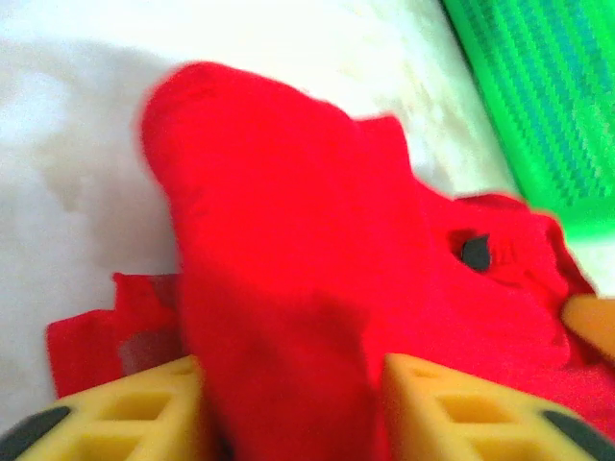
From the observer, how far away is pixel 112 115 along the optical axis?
0.117m

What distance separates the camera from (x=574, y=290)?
191 mm

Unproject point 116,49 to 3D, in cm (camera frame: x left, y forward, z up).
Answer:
(6.1, 12.4, 6.1)

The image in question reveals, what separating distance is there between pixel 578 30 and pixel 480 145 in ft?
0.297

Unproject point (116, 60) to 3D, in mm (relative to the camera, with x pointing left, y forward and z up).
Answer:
(61, 123, 57)

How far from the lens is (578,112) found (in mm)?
260

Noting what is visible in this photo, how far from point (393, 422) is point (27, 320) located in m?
0.088

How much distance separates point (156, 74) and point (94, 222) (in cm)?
5.9

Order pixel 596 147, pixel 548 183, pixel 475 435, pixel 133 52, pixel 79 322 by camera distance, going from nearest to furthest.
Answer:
pixel 475 435 → pixel 79 322 → pixel 133 52 → pixel 596 147 → pixel 548 183

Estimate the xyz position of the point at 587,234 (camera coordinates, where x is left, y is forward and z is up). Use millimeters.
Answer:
(-217, 283, -1)

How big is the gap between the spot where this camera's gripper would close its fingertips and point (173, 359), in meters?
0.037

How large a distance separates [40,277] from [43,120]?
0.044 metres

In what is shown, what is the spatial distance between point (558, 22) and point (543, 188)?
116mm

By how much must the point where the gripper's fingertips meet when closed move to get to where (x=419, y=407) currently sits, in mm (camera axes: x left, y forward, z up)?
(-21, -25, 2)

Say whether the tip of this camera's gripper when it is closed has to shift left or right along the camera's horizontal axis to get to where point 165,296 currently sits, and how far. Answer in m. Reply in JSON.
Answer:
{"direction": "left", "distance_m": 0.039}

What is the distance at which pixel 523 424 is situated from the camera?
0.200ft

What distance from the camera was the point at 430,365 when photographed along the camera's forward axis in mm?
83

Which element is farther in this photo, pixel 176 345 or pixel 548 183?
pixel 548 183

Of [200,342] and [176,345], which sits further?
[176,345]

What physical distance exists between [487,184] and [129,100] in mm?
248

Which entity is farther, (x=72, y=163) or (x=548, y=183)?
(x=548, y=183)

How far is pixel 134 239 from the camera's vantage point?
0.109m

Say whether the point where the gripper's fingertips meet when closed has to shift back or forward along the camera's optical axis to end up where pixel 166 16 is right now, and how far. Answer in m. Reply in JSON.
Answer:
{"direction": "forward", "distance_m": 0.047}

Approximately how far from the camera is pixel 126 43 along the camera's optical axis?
0.127 meters

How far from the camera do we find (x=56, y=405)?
6.6 centimetres

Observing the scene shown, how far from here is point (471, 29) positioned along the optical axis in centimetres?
30.8

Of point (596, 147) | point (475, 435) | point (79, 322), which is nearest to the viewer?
point (475, 435)
